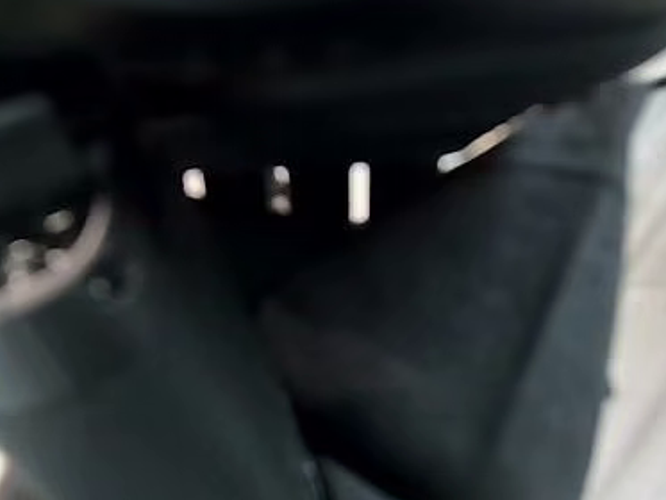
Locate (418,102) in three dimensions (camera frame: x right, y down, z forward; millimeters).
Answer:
(11, -18, 68)

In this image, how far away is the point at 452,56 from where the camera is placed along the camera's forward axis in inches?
2.47

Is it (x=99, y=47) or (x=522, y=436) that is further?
(x=522, y=436)

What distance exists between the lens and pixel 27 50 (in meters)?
0.06

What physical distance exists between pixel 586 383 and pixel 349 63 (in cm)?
6.1

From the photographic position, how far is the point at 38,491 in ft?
0.23

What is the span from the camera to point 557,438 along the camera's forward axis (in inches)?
3.34

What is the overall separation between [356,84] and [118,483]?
5.8 cm

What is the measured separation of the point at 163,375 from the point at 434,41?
5.0 cm

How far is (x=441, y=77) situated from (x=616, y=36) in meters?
0.02

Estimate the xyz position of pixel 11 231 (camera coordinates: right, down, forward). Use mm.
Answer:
(-36, -2, 60)

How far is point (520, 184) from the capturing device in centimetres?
8.4

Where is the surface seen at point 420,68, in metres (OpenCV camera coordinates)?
(0.010, -0.021, 0.063)

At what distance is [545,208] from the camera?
8.4 centimetres

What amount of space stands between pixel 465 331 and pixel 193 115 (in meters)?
0.05

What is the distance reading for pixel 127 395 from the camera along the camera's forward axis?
6.3cm

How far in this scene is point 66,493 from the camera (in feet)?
0.22

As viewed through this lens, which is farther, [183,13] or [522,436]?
[522,436]

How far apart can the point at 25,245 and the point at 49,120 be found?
0.047 ft

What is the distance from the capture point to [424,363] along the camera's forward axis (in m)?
0.08
